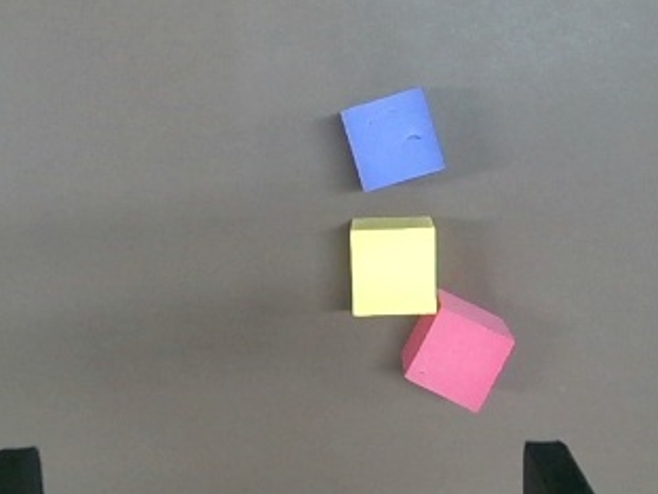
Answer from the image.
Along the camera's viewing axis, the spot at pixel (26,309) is 67 cm out.
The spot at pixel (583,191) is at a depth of 62 cm.
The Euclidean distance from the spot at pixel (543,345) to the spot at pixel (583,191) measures 12 cm.
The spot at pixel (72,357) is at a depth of 67 cm.
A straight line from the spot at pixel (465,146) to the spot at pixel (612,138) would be 11 cm long.
